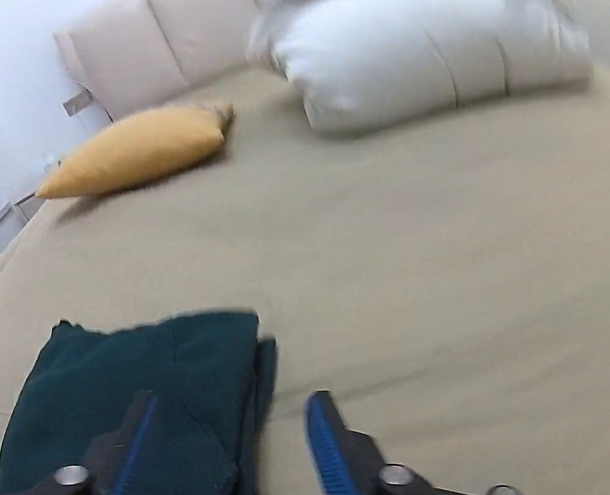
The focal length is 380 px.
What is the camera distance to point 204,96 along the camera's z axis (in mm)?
1429

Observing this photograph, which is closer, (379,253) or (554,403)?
(554,403)

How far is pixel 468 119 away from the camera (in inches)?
22.37

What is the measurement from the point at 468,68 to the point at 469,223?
295mm

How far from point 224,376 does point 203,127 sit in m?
0.606

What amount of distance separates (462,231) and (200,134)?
54.3 centimetres

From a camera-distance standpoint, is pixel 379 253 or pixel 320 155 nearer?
pixel 379 253

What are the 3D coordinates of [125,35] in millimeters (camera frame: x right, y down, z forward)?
(-746, -1004, 1433)

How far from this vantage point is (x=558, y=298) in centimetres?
27.9

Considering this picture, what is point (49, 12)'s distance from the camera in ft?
4.542

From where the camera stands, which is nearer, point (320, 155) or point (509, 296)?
point (509, 296)

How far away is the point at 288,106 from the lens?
93.0 cm

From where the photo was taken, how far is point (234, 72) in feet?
5.156

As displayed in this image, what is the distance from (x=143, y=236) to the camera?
0.559 m

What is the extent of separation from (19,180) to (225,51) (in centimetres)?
132.4

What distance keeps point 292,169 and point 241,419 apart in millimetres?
425

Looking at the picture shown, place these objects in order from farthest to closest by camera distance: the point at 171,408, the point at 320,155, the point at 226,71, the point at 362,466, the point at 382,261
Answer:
1. the point at 226,71
2. the point at 320,155
3. the point at 382,261
4. the point at 171,408
5. the point at 362,466

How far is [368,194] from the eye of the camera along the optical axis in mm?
477

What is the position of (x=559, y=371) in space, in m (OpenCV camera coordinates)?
(0.192, 0.079, 0.229)

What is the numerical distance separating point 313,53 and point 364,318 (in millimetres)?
405

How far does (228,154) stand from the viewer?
750 millimetres

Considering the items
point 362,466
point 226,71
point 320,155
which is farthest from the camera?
point 226,71

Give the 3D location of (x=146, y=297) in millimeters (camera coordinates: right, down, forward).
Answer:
(-186, 57, 427)
